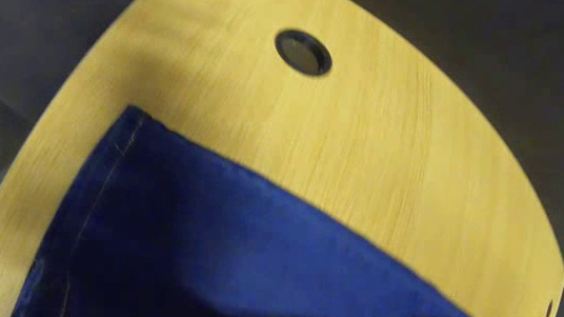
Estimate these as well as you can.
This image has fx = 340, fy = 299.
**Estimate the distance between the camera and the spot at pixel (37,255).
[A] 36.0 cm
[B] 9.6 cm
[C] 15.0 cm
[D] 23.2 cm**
C

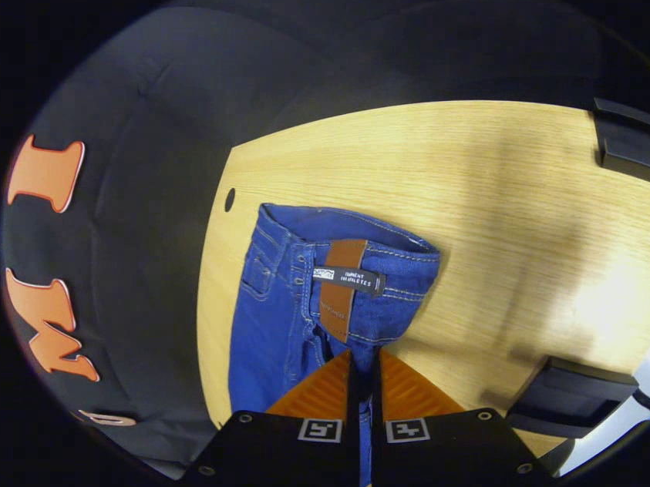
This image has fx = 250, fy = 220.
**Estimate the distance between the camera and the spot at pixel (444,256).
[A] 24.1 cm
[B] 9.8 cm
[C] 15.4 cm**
C

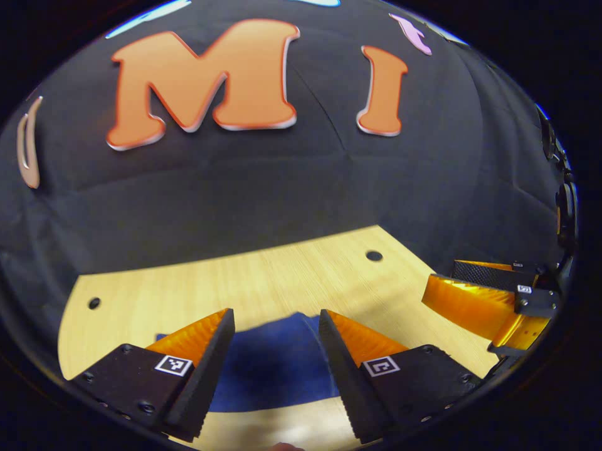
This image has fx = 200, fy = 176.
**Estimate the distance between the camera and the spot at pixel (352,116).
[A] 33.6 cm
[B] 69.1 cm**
A

